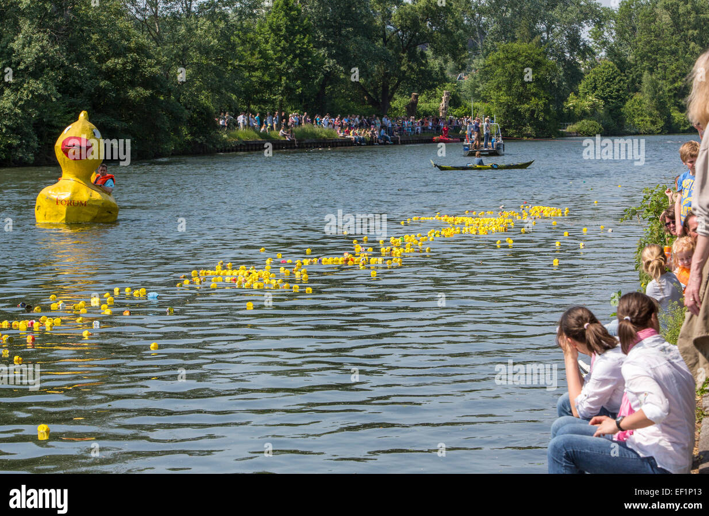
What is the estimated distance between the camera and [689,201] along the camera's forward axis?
31.1ft

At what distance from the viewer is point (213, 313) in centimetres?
1329

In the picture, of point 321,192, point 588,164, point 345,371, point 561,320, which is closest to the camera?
point 561,320

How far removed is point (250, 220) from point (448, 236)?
6922 millimetres

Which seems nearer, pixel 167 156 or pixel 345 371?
pixel 345 371

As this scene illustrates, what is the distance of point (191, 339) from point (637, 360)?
736 cm

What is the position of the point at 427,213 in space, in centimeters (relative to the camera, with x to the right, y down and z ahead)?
(233, -143, 2782)

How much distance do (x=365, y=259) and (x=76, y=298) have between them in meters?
6.07

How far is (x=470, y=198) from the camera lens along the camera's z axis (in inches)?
1289

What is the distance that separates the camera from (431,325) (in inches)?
484

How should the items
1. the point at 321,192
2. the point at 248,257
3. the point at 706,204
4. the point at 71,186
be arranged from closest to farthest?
1. the point at 706,204
2. the point at 248,257
3. the point at 71,186
4. the point at 321,192

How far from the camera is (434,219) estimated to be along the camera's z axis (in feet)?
85.4

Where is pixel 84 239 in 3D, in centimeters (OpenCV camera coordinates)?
(-678, -46, 2191)

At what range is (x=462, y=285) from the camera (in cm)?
1524

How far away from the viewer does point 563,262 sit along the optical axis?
1739 centimetres

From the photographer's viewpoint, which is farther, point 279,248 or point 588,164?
point 588,164

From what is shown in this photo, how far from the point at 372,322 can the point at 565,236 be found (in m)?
10.2

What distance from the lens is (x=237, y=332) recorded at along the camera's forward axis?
476 inches

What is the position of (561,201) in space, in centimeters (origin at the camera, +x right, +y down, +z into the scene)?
(740, -203, 3115)

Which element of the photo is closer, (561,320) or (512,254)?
(561,320)

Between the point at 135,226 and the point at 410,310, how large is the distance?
44.7 feet

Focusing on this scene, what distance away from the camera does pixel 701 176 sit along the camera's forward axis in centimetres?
517
